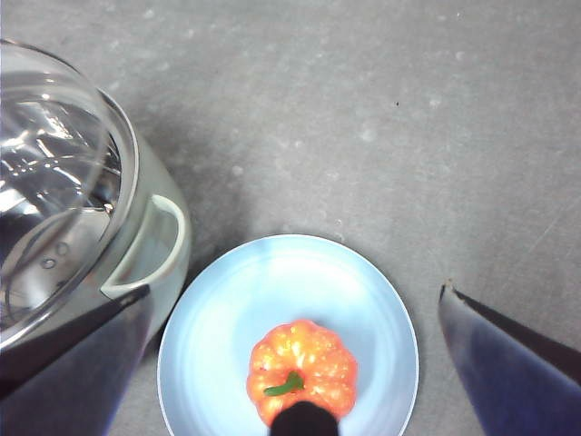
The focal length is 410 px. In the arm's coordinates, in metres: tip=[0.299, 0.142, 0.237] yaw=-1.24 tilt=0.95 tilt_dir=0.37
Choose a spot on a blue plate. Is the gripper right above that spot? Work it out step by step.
Blue plate: pixel (275, 281)
Spot straight below the gripper: (306, 391)
Gap right in the picture ≈ -0.028 m
Gap up in the picture ≈ 0.100 m
Picture right, in the arm's axes = (cos(yaw), sin(yaw)) = (cos(-1.24), sin(-1.24)) = (0.325, -0.946)
Picture up, in the arm's axes = (-sin(yaw), cos(yaw)) = (0.946, 0.325)
Move = gap right × picture right + gap up × picture up = -0.028 × (0.325, -0.946) + 0.100 × (0.946, 0.325) = (0.086, 0.059) m
Target = tip + move = (0.299, 0.142) + (0.086, 0.059) = (0.385, 0.201) m
Length of the move = √(0.086² + 0.059²) = 0.104 m
Lined up (within 0.02 m)? 0.104 ≥ 0.02, so no
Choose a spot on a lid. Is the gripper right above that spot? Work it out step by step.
Lid: pixel (59, 156)
Spot straight below the gripper: (306, 391)
Gap right in the picture ≈ -0.214 m
Gap up in the picture ≈ 0.186 m
Picture right, in the arm's axes = (cos(yaw), sin(yaw)) = (cos(-1.24), sin(-1.24)) = (0.325, -0.946)
Picture up, in the arm's axes = (-sin(yaw), cos(yaw)) = (0.946, 0.325)
Move = gap right × picture right + gap up × picture up = -0.214 × (0.325, -0.946) + 0.186 × (0.946, 0.325) = (0.106, 0.263) m
Target = tip + move = (0.299, 0.142) + (0.106, 0.263) = (0.405, 0.405) m
Length of the move = √(0.106² + 0.263²) = 0.284 m
Lined up (within 0.02 m)? 0.284 ≥ 0.02, so no
